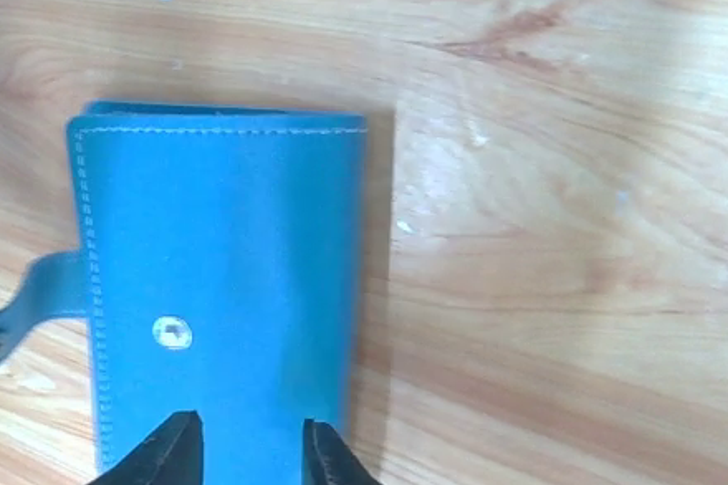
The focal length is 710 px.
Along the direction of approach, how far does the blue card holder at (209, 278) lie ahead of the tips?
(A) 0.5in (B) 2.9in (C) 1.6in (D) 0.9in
C
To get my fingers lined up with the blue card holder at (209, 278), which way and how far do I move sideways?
left: 0.4in
